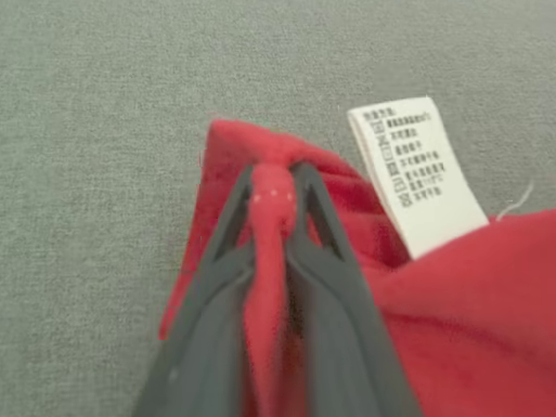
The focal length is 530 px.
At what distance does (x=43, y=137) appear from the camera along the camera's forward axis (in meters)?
0.20

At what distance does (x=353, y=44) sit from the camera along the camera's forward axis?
275mm

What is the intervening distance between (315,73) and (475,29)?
0.418 feet

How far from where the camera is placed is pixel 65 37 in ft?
0.79

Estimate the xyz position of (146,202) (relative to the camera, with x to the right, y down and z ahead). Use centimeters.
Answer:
(-4.7, -0.2, 19.0)

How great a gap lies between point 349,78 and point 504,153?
7.8 centimetres

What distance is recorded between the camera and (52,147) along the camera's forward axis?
0.651ft

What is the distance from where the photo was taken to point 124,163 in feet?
0.65

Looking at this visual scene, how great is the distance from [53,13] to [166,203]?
13.6 cm

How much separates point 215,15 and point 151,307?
17.1cm

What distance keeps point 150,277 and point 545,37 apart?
290 mm

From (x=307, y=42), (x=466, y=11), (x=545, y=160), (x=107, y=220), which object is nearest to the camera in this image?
(x=107, y=220)

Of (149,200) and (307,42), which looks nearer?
(149,200)

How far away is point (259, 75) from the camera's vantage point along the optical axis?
0.24 meters

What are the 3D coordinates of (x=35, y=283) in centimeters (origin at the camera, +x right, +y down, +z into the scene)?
(-7.5, 2.3, 16.7)

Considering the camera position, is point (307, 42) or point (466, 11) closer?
point (307, 42)

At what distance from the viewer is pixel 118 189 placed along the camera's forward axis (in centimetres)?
19.1

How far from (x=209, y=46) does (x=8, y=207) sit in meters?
0.12

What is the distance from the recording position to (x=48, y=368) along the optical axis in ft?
0.51

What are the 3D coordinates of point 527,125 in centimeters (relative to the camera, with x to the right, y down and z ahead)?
(12.0, -4.0, 25.5)

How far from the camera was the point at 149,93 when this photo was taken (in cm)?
22.4

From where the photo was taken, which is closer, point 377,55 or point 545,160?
point 545,160

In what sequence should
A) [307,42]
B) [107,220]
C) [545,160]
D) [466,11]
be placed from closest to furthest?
1. [107,220]
2. [545,160]
3. [307,42]
4. [466,11]
